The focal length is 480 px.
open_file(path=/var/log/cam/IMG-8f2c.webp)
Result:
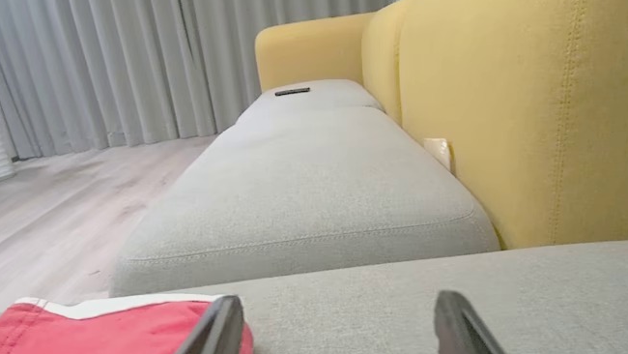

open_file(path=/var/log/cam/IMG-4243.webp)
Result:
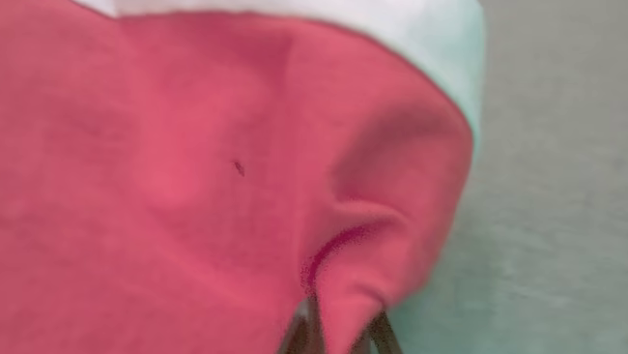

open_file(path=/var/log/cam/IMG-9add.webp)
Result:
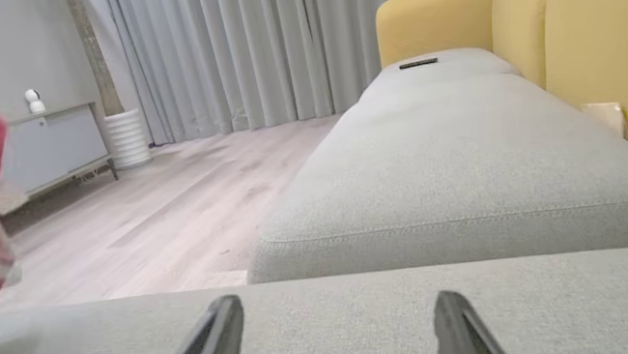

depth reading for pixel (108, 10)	4.04 meters
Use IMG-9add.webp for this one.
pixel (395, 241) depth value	0.57 meters
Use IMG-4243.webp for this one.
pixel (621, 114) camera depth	0.16 meters
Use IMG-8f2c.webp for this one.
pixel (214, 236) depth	0.66 meters
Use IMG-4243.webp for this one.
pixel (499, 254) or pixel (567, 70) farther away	Pixel (567, 70)
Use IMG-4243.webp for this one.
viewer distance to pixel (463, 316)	0.11 meters
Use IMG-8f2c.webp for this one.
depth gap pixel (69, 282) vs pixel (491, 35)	0.72 meters
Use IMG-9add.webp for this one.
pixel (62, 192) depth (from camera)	3.12 meters
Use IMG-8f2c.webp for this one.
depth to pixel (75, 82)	3.84 meters
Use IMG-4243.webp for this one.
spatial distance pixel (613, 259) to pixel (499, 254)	0.03 meters
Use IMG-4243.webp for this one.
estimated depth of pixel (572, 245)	0.13 meters
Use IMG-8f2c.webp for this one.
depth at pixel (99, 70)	3.82 meters
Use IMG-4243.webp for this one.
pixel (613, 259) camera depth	0.12 meters
